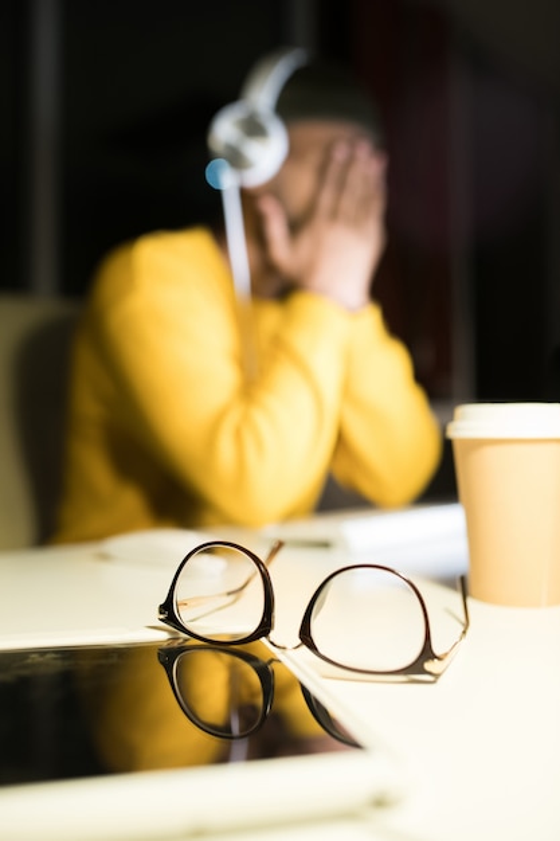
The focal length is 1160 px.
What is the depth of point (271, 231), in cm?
127.2
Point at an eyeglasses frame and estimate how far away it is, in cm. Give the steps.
Pixel: (306, 640)
Edge pixels: (172, 586), (459, 642)
Size in pixels = √((459 - 172)² + (642 - 586)²) = 292 px
Physical size ≈ 14.3 cm
Depth = focal length · physical size / size in pixels = 1160 · 14.3 / 292 = 56.8 cm
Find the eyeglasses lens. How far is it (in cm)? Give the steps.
Pixel: (368, 621)
Edge pixels: (316, 602), (423, 640)
Size in pixels = √((423 - 316)² + (640 - 602)²) = 114 px
Physical size ≈ 6.2 cm
Depth = focal length · physical size / size in pixels = 1160 · 6.2 / 114 = 63.1 cm
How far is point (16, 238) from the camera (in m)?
1.677
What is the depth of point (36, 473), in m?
1.100
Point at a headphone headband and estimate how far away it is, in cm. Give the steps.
Pixel: (255, 121)
Edge pixels: (218, 186), (282, 49)
Size in pixels = √((282 - 218)² + (186 - 49)²) = 151 px
Physical size ≈ 16.4 cm
Depth = focal length · physical size / size in pixels = 1160 · 16.4 / 151 = 126.0 cm
